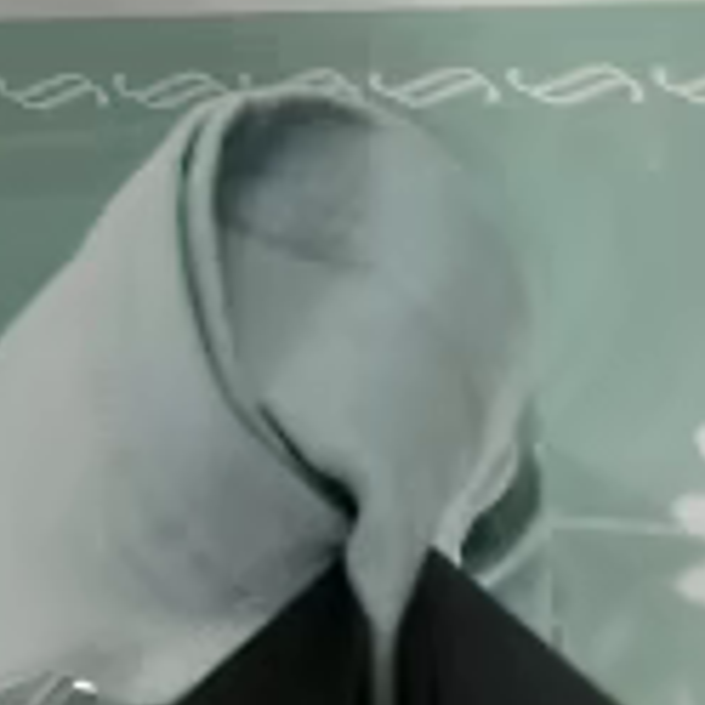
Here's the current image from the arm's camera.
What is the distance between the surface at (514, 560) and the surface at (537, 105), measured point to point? 123 millimeters
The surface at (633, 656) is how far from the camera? 358 millimeters
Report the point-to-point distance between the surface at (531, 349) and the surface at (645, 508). 52 millimeters
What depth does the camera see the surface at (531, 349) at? 339 millimeters
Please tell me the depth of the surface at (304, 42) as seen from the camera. 331 millimeters
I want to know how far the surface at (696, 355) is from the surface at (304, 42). 127 millimeters
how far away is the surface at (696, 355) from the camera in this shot 327 millimeters
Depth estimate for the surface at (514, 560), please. 356 millimeters
